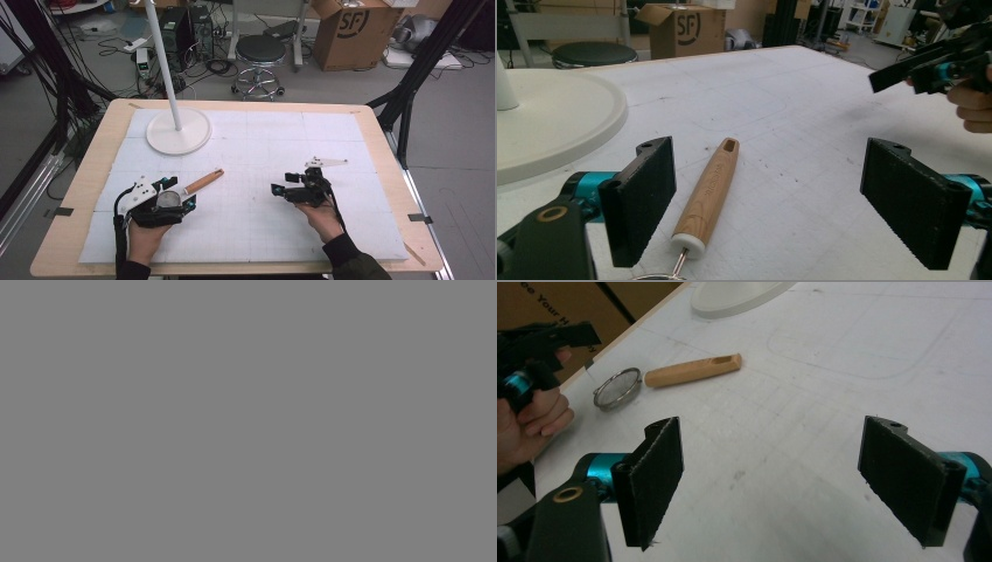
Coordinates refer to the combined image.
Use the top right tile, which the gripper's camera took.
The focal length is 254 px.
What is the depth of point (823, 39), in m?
3.594
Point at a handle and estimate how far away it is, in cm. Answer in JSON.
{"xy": [709, 196], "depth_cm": 17.4}
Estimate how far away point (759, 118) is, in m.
0.315
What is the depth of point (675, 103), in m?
0.318
